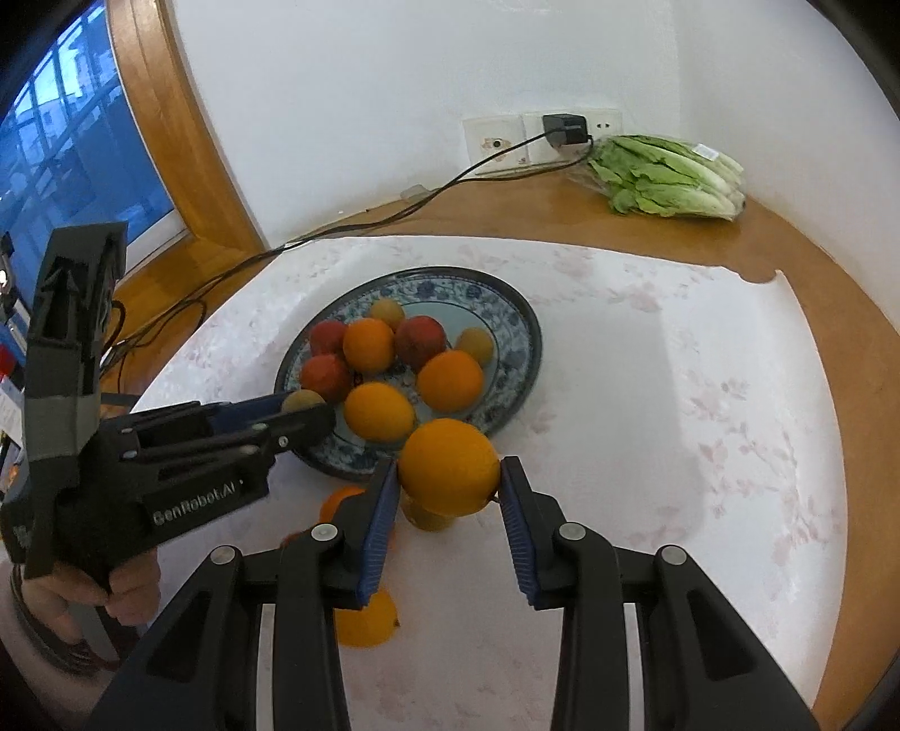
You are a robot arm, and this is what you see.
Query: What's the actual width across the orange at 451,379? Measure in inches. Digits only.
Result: 1.3
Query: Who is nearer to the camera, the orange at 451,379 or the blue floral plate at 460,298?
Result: orange
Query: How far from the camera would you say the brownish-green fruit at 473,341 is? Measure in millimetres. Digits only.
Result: 196
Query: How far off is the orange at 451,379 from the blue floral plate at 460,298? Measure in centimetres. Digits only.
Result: 9.8
